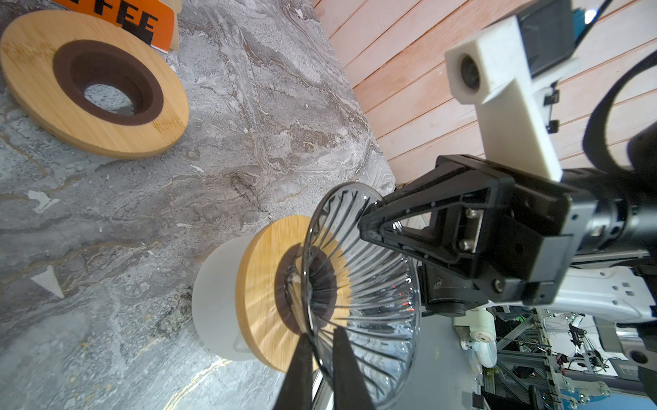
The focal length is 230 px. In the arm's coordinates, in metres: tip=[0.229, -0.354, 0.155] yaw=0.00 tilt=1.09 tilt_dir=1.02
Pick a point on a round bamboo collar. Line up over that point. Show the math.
Round bamboo collar: at (259, 284)
Where the gripper would land: (258, 337)
Error right in the picture ≈ -0.001 m
Error up in the picture ≈ 0.026 m
Picture right, in the arm's axes = (cos(yaw), sin(yaw)) = (cos(0.00), sin(0.00)) = (1.000, 0.000)
Picture up, in the arm's axes = (-sin(yaw), cos(yaw)) = (0.000, 1.000)
Move = error right × picture right + error up × picture up = -0.001 × (1.000, 0.000) + 0.026 × (0.000, 1.000) = (-0.001, 0.026) m
Target = tip + move = (0.229, -0.354) + (-0.001, 0.026) = (0.228, -0.328) m
Length of the move = √((-0.001)² + 0.026²) = 0.026 m
Lined up before the move (within 0.02 m)? 0.026 ≥ 0.02, so no
